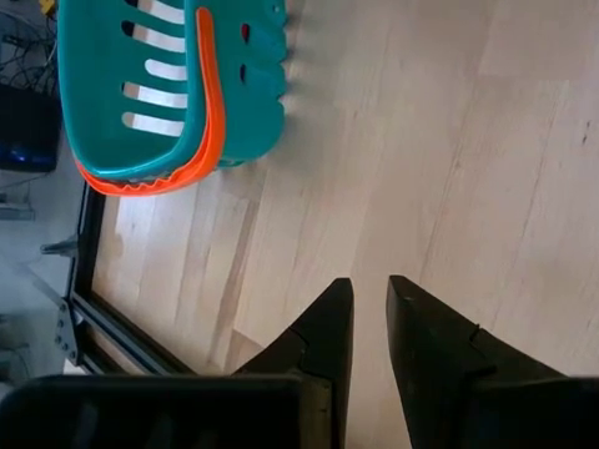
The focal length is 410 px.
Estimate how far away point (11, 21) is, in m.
2.536
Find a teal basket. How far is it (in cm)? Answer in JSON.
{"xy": [110, 62], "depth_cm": 32.5}
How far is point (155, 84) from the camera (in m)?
0.349
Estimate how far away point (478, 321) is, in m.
0.222
